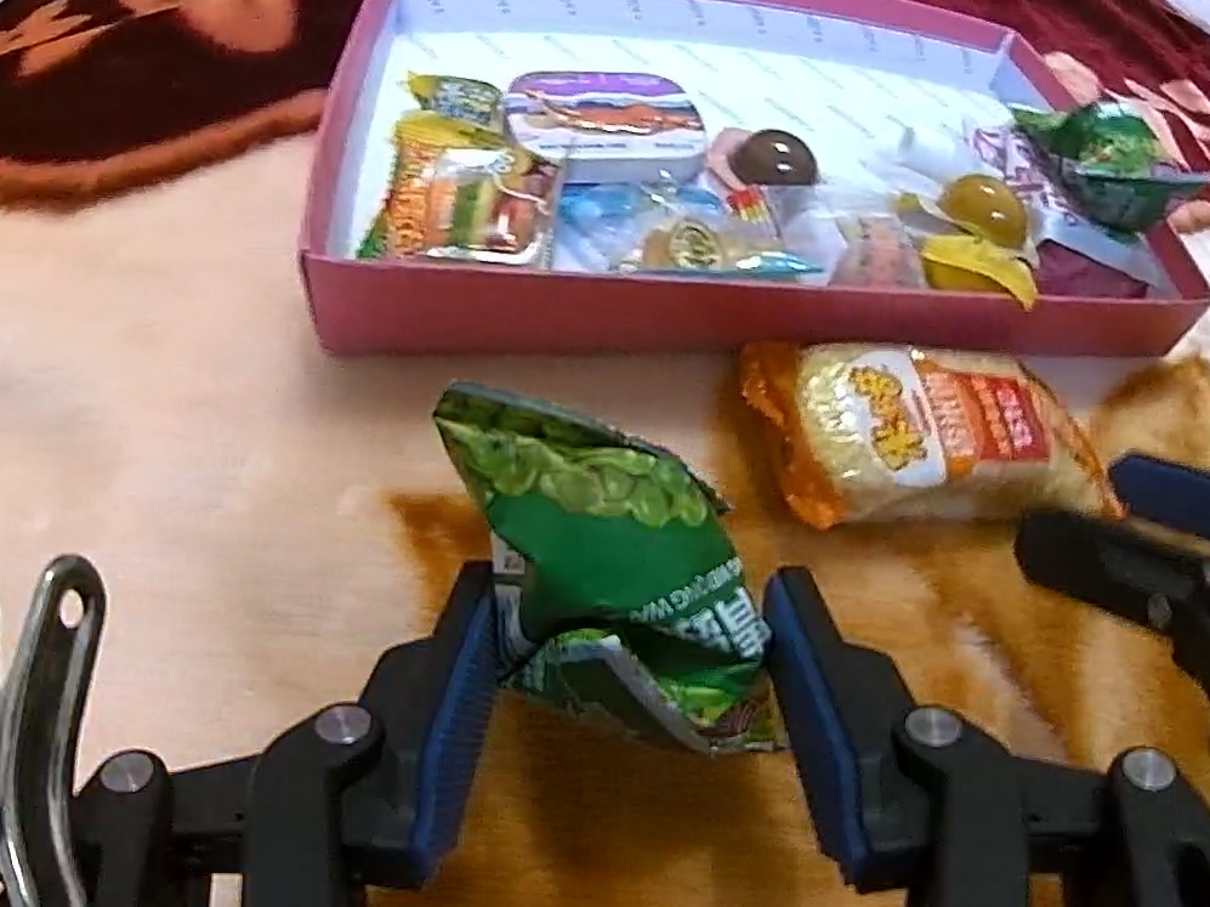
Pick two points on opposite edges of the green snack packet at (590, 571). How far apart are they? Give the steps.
True size ≈ 3.4 cm
Edge pixels: (498, 597), (726, 534)
Size in the image = sqrt((726 - 498)^2 + (597 - 534)^2) = 237 px
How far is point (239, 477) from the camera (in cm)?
14.8
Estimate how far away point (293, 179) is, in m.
0.205
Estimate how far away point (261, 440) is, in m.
0.154
